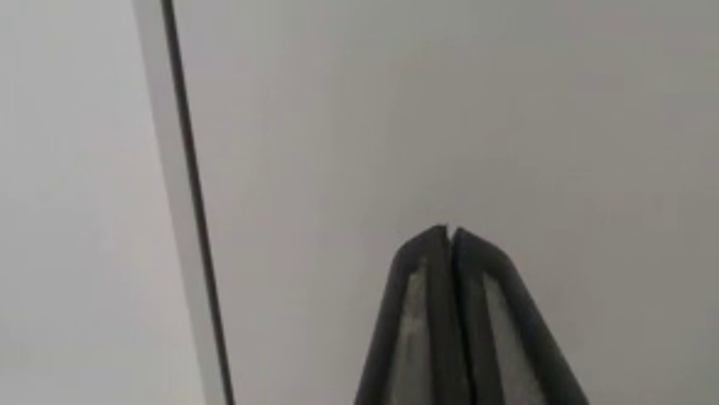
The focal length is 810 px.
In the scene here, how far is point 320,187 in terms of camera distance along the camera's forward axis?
27.8cm

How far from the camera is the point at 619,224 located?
0.299 meters

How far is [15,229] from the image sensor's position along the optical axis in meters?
0.598

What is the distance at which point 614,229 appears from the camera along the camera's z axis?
0.985 ft

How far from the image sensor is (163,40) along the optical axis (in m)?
0.245

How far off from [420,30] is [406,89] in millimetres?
19

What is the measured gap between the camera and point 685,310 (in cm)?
32.5

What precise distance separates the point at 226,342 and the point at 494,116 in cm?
13.1

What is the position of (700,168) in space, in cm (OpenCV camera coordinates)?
(12.2, -1.2, 28.9)

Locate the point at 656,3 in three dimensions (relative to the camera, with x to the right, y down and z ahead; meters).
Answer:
(0.093, -0.061, 0.256)

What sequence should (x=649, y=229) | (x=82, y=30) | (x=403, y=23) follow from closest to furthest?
(x=403, y=23)
(x=649, y=229)
(x=82, y=30)

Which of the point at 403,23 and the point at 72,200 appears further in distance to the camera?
the point at 72,200

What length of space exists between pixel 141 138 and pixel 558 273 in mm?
349

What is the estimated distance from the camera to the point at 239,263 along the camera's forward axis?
0.291 metres

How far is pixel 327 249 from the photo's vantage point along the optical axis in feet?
0.959

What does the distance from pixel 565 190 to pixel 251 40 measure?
0.121 m

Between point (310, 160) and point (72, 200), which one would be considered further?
point (72, 200)

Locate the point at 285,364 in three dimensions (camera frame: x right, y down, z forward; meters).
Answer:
(-0.029, 0.065, 0.319)

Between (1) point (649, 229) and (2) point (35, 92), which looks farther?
(2) point (35, 92)

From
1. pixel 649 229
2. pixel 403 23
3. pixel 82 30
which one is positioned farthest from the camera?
pixel 82 30

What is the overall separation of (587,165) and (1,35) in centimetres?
40.2

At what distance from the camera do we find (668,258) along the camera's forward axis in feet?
1.016

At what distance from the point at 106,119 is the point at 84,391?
9.97 inches
